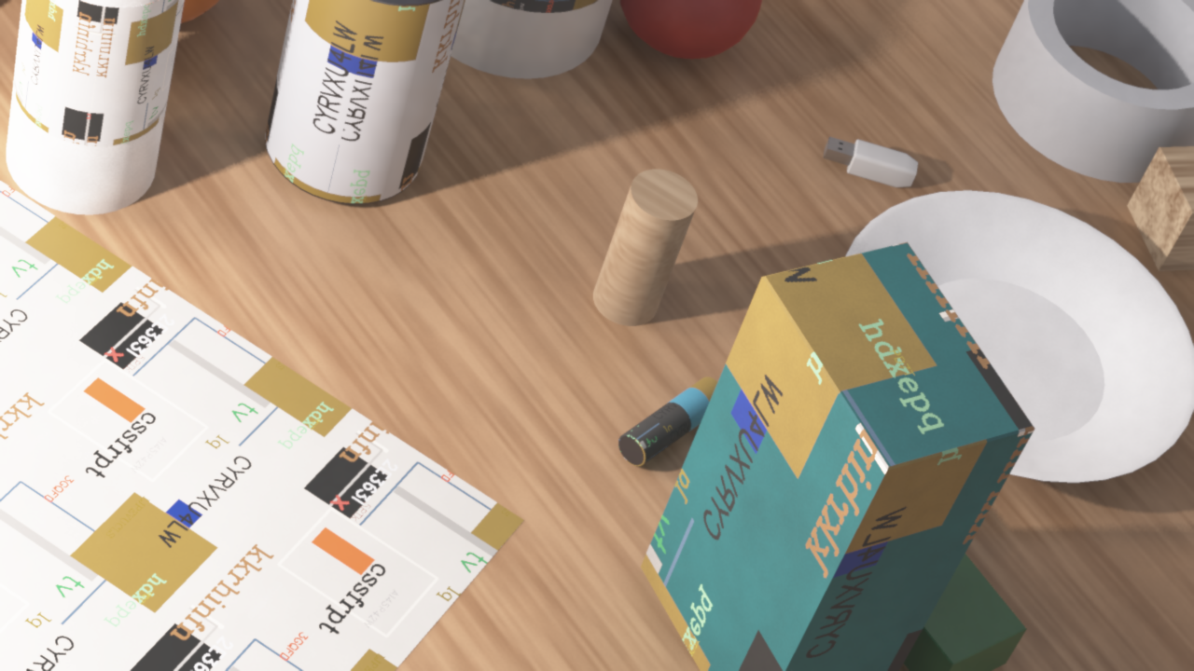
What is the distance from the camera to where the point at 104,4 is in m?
1.04

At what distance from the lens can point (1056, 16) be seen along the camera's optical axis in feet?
4.30

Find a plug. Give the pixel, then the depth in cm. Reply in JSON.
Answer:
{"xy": [872, 161], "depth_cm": 123.7}

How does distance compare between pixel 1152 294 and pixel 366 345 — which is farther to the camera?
pixel 1152 294

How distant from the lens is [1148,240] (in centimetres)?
125.7

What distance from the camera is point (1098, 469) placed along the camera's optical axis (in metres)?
1.14

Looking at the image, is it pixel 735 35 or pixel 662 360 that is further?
pixel 735 35

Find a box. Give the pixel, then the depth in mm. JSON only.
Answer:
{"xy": [834, 472], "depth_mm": 938}

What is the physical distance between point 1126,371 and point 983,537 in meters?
0.12

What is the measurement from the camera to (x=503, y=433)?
110.5 centimetres

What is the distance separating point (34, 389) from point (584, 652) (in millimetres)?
230

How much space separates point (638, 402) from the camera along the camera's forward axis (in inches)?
44.56

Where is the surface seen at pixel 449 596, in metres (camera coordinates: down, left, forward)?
(0.097, 0.055, 1.049)

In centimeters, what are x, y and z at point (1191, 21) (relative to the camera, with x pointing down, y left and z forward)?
(-14.4, -27.4, 130.0)

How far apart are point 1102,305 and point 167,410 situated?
1.337 feet

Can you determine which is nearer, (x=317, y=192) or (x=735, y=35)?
(x=317, y=192)

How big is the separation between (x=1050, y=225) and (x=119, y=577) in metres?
0.44

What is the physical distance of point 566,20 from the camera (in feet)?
3.99

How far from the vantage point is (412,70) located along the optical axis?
1.11 metres
